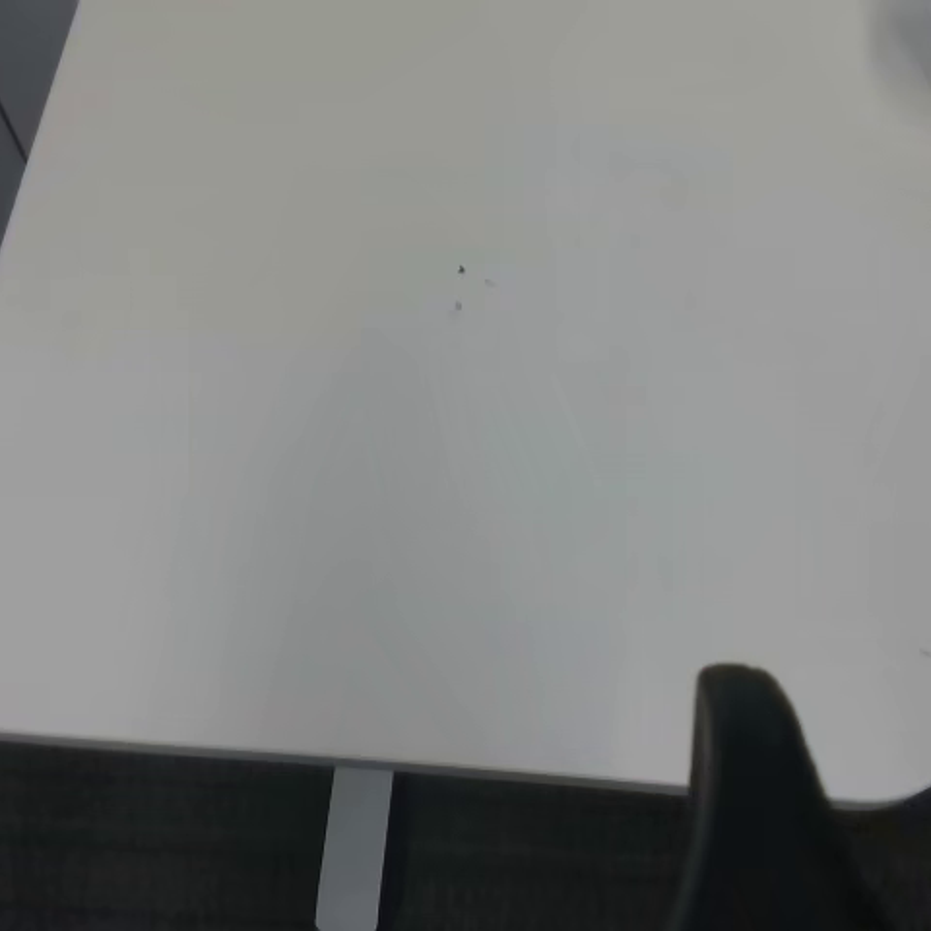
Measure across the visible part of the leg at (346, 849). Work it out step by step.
True size ≈ 6.0 cm
Edge pixels: (324, 847), (382, 853)
Apparent size = √((382 − 324)² + (853 − 847)²) = 58 px
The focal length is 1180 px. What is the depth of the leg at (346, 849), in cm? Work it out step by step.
Distance = focal length × true size ÷ apparent size = 1180 × 6.0 ÷ 58 = 122.1 cm
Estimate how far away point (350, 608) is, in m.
0.49
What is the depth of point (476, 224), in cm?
57.5
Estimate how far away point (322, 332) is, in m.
0.55
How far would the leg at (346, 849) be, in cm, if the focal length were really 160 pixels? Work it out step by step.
Distance = focal length × true size ÷ apparent size = 160 × 6.0 ÷ 58 = 16.6 cm
